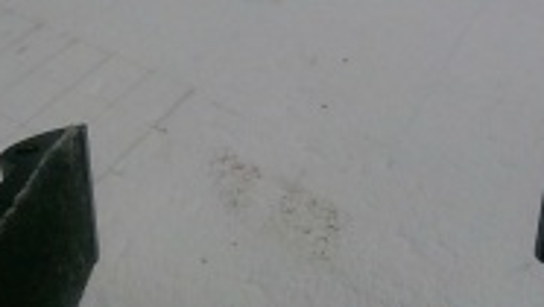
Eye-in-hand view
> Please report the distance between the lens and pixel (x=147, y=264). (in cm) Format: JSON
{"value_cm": 18.0}
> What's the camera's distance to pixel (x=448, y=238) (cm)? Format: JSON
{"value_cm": 19.1}
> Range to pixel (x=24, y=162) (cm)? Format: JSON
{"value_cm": 8.7}
